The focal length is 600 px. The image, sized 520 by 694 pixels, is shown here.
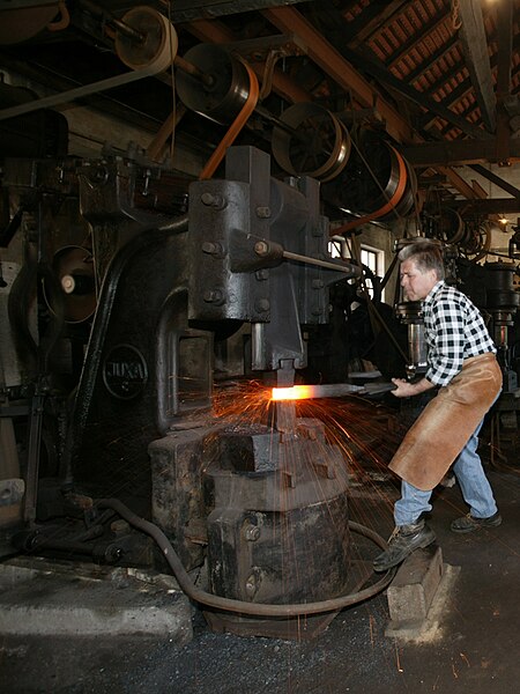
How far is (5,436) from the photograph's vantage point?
276 cm

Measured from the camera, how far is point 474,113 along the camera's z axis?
10.7 m

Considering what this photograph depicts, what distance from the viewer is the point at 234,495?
2109 mm

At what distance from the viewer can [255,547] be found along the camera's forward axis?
6.80ft

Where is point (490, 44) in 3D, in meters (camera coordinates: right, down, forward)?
(3.12, -4.10, 8.13)

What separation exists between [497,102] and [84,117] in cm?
398

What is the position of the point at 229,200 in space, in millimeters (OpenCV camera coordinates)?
(-105, -502, 2061)

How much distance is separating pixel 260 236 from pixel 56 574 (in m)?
1.53

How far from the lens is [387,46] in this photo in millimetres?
6672

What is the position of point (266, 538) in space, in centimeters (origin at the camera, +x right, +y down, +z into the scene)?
(2, 66, 208)

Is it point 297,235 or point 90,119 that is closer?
point 297,235

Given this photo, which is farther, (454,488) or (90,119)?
(90,119)

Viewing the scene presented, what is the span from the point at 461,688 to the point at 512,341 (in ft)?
17.2

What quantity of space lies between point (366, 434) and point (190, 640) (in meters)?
3.51

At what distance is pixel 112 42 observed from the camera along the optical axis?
355cm

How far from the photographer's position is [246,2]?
336cm

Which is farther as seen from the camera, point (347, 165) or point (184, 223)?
point (347, 165)

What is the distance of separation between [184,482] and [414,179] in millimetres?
5244

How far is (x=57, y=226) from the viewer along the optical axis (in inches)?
163

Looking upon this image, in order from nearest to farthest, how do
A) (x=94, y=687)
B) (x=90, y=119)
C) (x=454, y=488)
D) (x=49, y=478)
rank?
(x=94, y=687) < (x=49, y=478) < (x=454, y=488) < (x=90, y=119)

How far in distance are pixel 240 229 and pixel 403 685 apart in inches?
60.3

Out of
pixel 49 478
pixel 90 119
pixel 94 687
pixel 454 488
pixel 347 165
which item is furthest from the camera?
pixel 347 165

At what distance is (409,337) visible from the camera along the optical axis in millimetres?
4625
